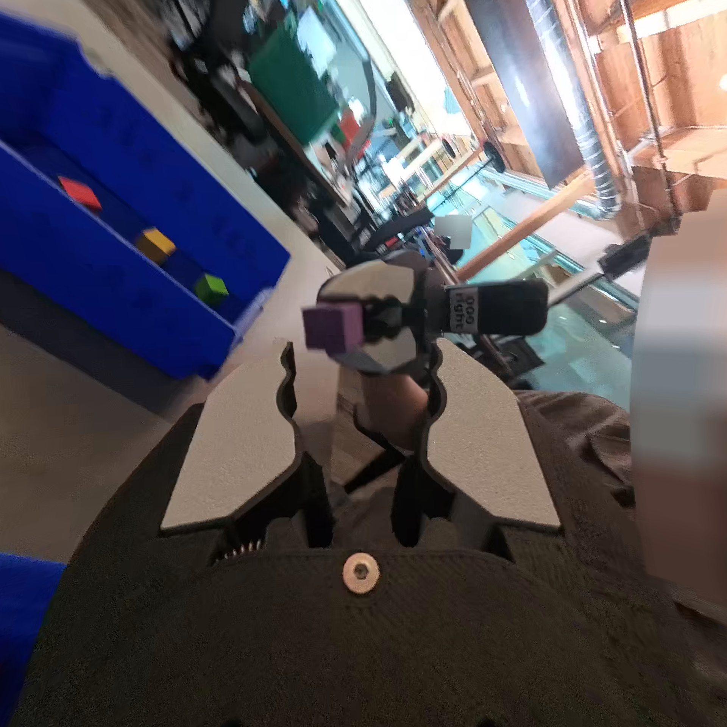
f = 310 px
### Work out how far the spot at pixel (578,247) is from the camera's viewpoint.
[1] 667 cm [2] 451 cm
[2] 451 cm

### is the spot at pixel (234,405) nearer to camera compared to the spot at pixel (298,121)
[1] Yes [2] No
[1] Yes

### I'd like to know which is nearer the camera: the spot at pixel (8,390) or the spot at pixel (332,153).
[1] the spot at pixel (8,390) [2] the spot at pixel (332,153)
[1] the spot at pixel (8,390)

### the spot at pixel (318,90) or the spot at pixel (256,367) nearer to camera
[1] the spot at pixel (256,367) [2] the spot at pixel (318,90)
[1] the spot at pixel (256,367)

